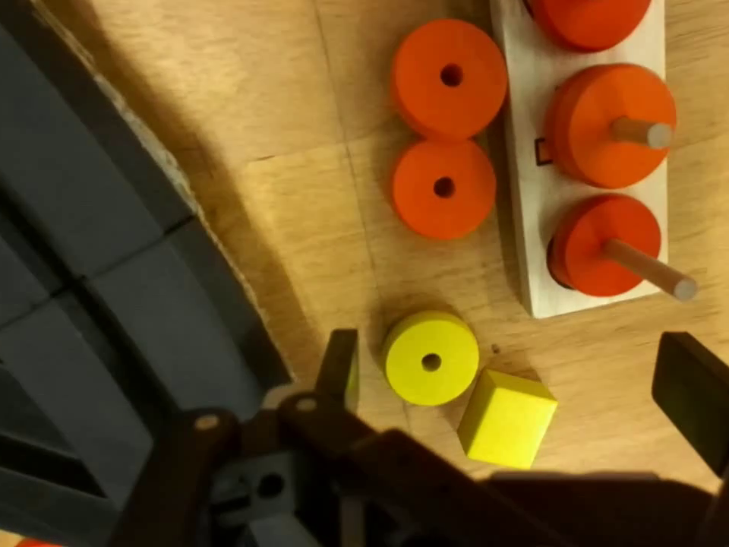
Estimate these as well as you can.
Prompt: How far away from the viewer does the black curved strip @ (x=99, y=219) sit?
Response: Around 146 mm.

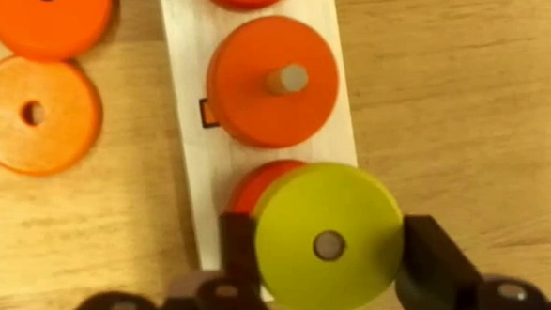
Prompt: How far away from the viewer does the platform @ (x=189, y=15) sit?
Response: Around 205 mm.

